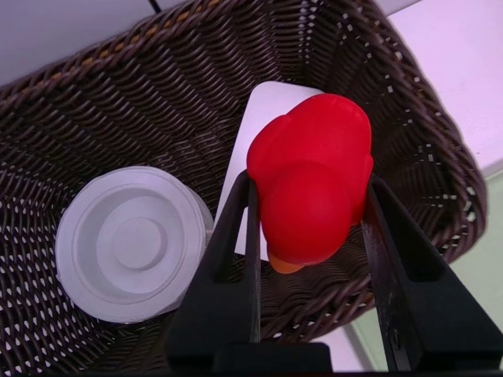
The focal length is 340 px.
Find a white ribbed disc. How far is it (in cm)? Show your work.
Location: (133, 244)
Edges: (92, 316), (165, 171)
Apparent size = sqrt((165 - 92)^2 + (316 - 171)^2) = 162 px
True size: about 10.7 cm
Distance from the camera = focal length * true size / apparent size = 340 * 10.7 / 162 = 22.5 cm
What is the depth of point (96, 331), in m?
0.252
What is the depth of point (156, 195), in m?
0.242
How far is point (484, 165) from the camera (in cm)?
27.2
